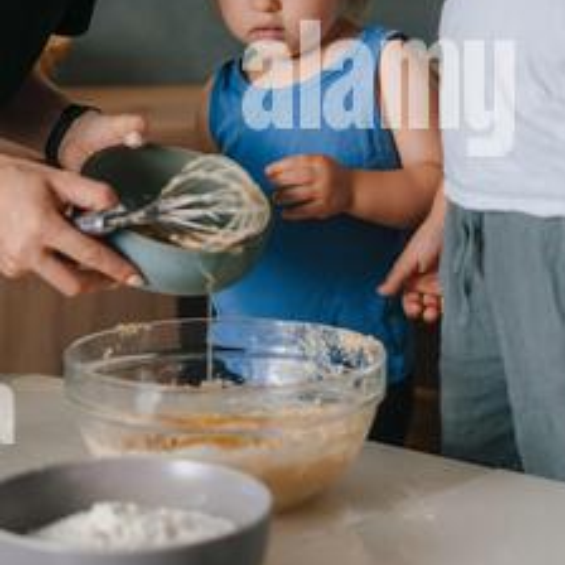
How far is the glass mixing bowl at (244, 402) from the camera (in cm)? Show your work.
Edge pixels: (63, 370), (385, 394)
True span ≈ 22.7 cm
Span in pixels = √((385 - 63)² + (394 - 370)²) = 323 px
Focal length ≈ 1540 px
Distance from the camera = focal length × true span / span in pixels = 1540 × 22.7 / 323 = 108.2 cm
